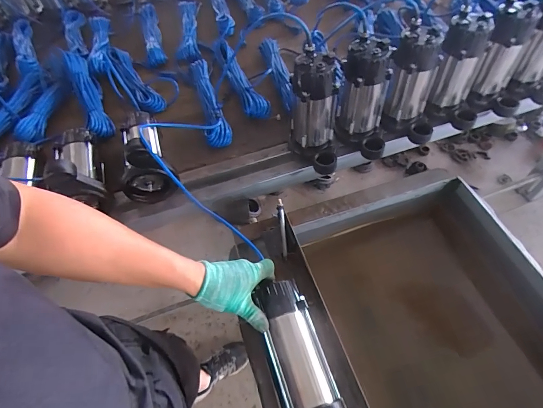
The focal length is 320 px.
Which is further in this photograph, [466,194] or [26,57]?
[26,57]

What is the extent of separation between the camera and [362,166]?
5.549 feet

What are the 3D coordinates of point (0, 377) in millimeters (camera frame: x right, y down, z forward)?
(-176, 112, 211)

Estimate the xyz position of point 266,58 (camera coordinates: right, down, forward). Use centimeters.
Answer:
(-1.6, -48.4, 108.1)

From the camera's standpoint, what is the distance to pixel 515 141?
179.2 cm

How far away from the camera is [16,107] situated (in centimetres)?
90.8

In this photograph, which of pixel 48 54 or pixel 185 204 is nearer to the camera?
pixel 185 204

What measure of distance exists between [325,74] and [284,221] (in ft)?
1.002

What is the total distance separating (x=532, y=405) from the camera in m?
0.635

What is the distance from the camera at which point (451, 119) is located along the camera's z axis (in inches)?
33.02

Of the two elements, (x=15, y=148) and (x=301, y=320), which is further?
(x=15, y=148)

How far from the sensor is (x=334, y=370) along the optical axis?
0.555 m

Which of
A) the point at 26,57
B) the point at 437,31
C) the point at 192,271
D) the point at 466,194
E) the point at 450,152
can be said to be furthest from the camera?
the point at 450,152

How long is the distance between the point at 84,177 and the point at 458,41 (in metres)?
0.852

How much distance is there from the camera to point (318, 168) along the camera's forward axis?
76.2cm

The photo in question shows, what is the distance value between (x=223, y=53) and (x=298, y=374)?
3.013 ft

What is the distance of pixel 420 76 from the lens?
2.394 feet

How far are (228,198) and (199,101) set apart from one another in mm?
313

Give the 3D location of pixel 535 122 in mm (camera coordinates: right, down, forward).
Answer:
(1480, -458, 1818)

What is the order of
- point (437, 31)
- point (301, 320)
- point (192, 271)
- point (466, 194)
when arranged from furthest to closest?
point (466, 194) > point (437, 31) > point (301, 320) > point (192, 271)

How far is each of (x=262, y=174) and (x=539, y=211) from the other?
1.503 m

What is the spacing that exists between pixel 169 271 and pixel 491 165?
1835 millimetres

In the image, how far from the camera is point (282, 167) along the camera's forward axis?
80.1 cm
